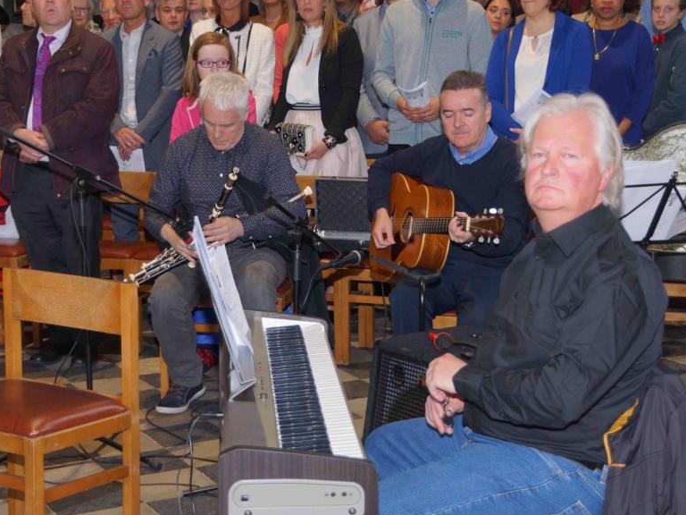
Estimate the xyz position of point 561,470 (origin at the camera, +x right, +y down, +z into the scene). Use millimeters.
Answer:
(434, 423, 2055)

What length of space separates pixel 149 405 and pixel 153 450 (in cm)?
59

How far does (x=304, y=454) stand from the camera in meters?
1.82

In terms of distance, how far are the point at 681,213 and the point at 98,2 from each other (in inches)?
297

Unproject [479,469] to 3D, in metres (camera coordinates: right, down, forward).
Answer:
(0.28, 0.43, 2.10)

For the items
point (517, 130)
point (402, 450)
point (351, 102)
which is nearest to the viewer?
point (402, 450)

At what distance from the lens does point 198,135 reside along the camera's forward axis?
14.4 ft

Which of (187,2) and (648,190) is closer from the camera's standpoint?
(648,190)

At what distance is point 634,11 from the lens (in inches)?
220

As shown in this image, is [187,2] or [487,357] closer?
[487,357]

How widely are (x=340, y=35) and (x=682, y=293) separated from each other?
7.27ft

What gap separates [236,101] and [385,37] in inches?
52.9

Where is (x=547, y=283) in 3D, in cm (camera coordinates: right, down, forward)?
(41, 5, 210)

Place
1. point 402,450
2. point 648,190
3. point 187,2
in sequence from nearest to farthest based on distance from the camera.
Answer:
point 402,450, point 648,190, point 187,2

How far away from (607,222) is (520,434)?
47 centimetres

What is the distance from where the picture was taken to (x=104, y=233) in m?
5.80

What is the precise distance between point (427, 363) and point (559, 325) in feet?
3.11

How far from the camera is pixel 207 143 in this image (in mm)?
4339

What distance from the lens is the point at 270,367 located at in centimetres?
244

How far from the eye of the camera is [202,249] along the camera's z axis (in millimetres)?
2341

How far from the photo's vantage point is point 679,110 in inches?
236

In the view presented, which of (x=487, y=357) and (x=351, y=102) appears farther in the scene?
(x=351, y=102)

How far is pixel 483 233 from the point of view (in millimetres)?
3856
